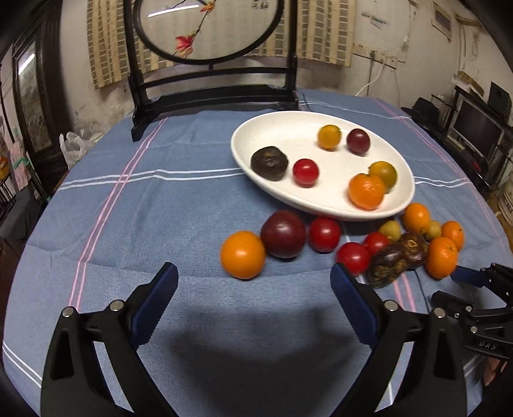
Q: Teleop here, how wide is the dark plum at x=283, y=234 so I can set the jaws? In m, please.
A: 0.038 m
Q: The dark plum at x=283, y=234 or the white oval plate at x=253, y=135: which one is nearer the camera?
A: the dark plum
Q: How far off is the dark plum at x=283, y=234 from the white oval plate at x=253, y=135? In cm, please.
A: 18.7 cm
